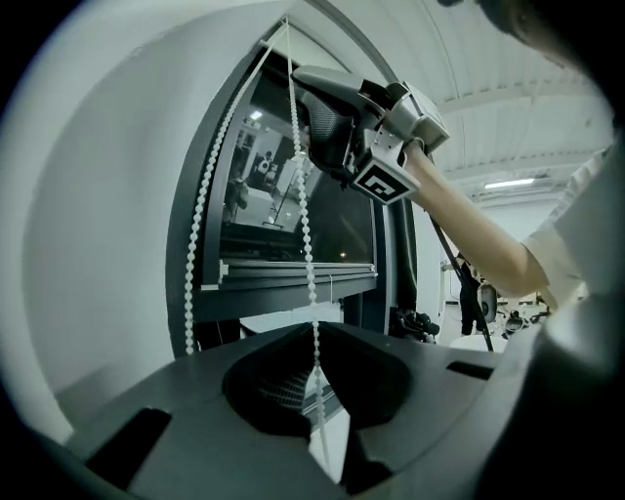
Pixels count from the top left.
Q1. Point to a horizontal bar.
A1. x=293, y=272

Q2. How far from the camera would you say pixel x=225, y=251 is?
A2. Estimated at 10.7 inches.

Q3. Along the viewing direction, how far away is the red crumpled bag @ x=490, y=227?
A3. I don't see a red crumpled bag.

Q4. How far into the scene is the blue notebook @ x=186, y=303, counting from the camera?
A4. I can't find the blue notebook in this picture.

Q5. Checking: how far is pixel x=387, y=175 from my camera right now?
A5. It's roughly 4.7 inches from the lens.

